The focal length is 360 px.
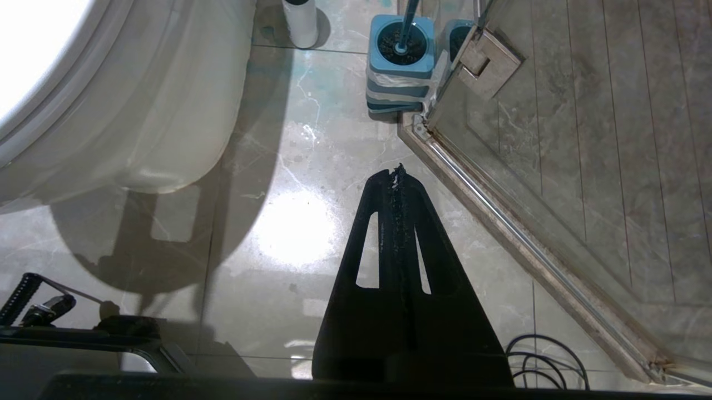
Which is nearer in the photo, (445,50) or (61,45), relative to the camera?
(61,45)

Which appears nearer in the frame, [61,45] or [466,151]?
[61,45]

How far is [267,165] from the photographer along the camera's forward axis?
67.5 centimetres

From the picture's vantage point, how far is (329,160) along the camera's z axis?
0.68 metres

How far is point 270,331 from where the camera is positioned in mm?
612

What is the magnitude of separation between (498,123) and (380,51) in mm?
194

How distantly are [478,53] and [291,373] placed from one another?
21.77 inches

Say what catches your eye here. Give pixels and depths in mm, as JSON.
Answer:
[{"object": "white cylinder", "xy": [301, 21], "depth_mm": 665}]

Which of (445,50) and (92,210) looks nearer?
(445,50)

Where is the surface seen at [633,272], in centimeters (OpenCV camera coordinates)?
(38.7, 9.9, 49.8)

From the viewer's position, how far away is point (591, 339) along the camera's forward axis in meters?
0.62

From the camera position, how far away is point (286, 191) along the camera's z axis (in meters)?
0.67

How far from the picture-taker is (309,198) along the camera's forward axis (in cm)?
66.4

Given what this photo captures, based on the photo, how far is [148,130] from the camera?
1.314 feet

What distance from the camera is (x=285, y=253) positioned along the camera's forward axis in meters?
0.64

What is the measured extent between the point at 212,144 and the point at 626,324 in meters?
0.76

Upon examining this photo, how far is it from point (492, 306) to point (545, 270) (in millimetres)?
111

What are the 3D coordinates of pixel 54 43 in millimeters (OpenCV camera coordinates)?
(-216, -113, 251)
